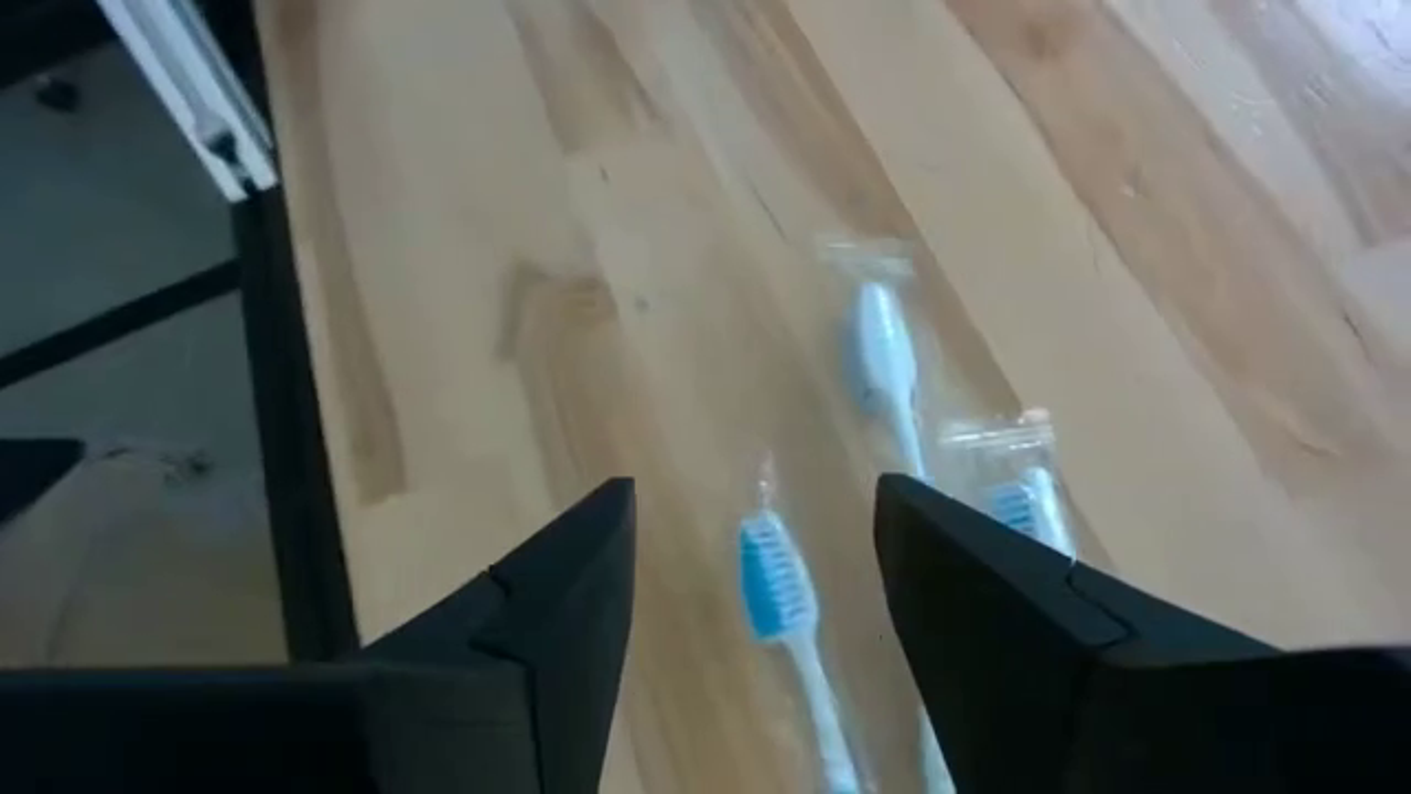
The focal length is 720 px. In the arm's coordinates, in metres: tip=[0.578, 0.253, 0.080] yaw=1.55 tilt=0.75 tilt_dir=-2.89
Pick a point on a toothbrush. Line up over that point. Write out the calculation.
Toothbrush: at (777, 585)
Where the gripper would land: (817, 569)
Gap right in the image ≈ -0.009 m
Gap up in the image ≈ -0.005 m
Image right, in the arm's axes = (cos(yaw), sin(yaw)) = (cos(1.55), sin(1.55)) = (0.021, 1.000)
Image up, in the arm's axes = (-sin(yaw), cos(yaw)) = (-1.000, 0.021)
Move = gap right · image right + gap up · image up = -0.009 · (0.021, 1.000) + (-0.005) · (-1.000, 0.021) = (0.005, -0.009) m
Target = tip + move = (0.578, 0.253) + (0.005, -0.009) = (0.583, 0.244) m
Length of the move = √(0.005² + (-0.009)²) = 0.010 m
Lined up before the move (within 0.02 m)? 0.010 < 0.02, so yes
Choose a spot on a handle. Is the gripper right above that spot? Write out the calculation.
Handle: at (821, 695)
Where the gripper would land: (817, 569)
Gap right in the image ≈ 0.000 m
Gap up in the image ≈ -0.029 m
Image right, in the arm's axes = (cos(yaw), sin(yaw)) = (cos(1.55), sin(1.55)) = (0.021, 1.000)
Image up, in the arm's axes = (-sin(yaw), cos(yaw)) = (-1.000, 0.021)
Move = gap right · image right + gap up · image up = 0.000 · (0.021, 1.000) + (-0.029) · (-1.000, 0.021) = (0.029, -0.001) m
Target = tip + move = (0.578, 0.253) + (0.029, -0.001) = (0.607, 0.252) m
Length of the move = √(0.029² + (-0.001)²) = 0.029 m
Lined up (within 0.02 m)? 0.029 ≥ 0.02, so no
